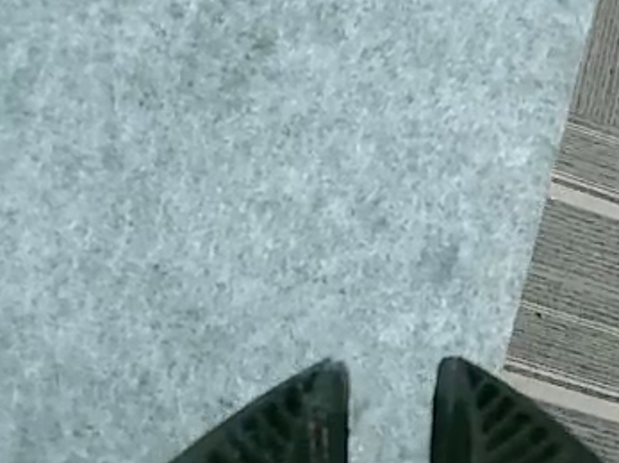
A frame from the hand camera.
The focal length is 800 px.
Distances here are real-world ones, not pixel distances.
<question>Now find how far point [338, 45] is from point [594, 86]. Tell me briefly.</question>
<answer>Straight line: 0.965 metres.</answer>
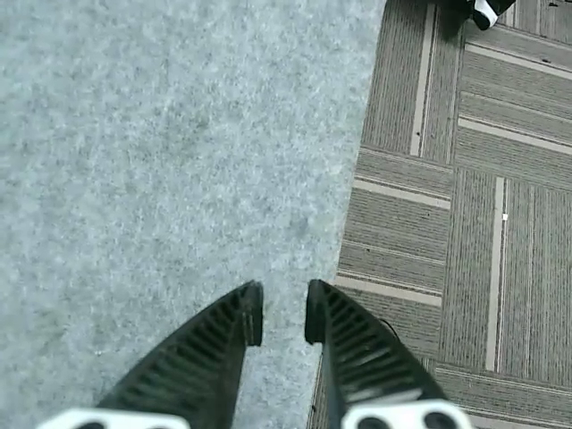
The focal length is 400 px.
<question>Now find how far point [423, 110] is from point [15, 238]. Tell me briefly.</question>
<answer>Straight line: 1.114 metres.</answer>
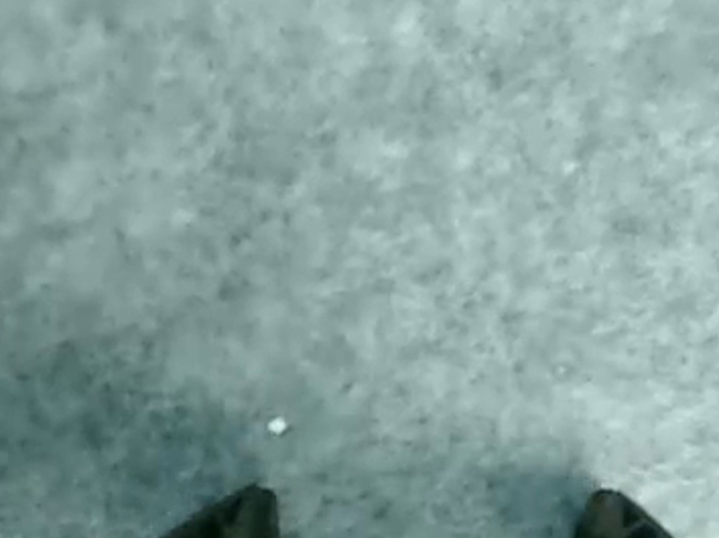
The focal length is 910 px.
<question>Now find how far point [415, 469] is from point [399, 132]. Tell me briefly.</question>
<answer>Straight line: 0.042 metres.</answer>
